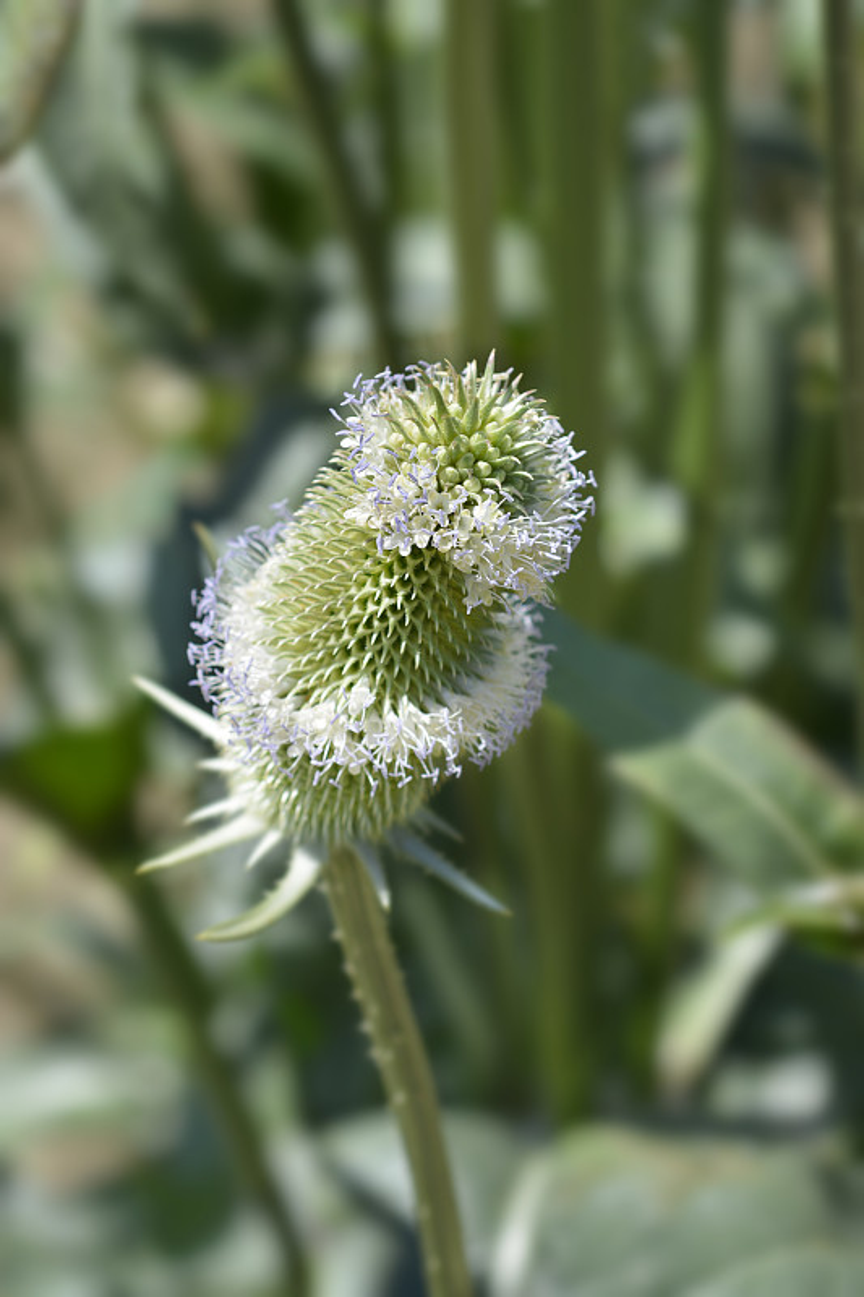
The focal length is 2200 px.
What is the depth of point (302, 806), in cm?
26.7
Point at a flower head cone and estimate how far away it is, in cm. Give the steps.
Location: (391, 607)
Edges: (265, 834), (517, 383)
Size in the image = √((517 − 265)² + (834 − 383)²) = 517 px
Physical size ≈ 6.2 cm
Depth = focal length × physical size / size in the image = 2200 × 6.2 / 517 = 26.4 cm
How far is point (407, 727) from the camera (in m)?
0.261
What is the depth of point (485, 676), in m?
0.269
